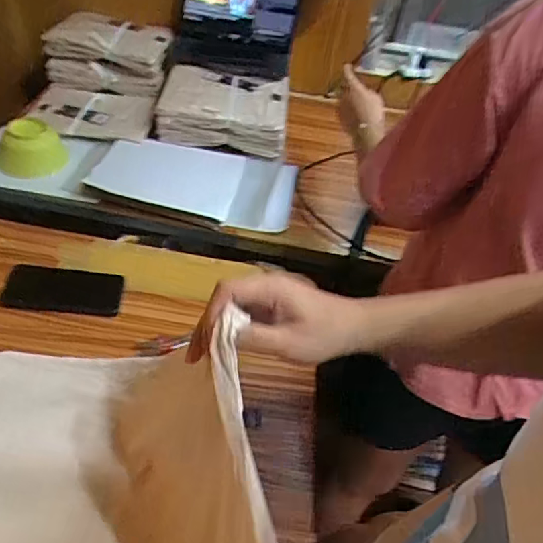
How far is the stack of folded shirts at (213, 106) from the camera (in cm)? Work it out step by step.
Opposite edges: (155, 106), (286, 122)
Real span ≈ 28.5 cm
Span in pixels = √((286 − 155)² + (122 − 106)²) = 132 px
Focal length ≈ 520 px
Distance = focal length × real span ÷ span in pixels = 520 × 28.5 ÷ 132 = 112.3 cm
